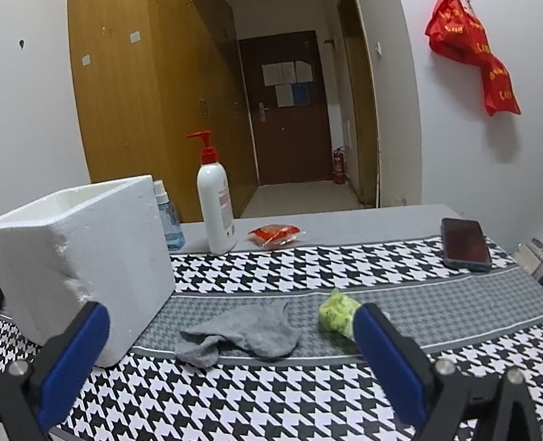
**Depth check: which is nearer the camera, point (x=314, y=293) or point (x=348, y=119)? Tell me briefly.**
In the depth comparison of point (x=314, y=293) and point (x=348, y=119), the closer one is point (x=314, y=293).

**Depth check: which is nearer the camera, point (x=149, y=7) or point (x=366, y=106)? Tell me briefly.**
In the depth comparison of point (x=149, y=7) and point (x=366, y=106), the closer one is point (x=149, y=7).

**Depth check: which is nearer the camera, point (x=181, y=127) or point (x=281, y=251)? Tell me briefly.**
In the depth comparison of point (x=181, y=127) and point (x=281, y=251), the closer one is point (x=281, y=251).

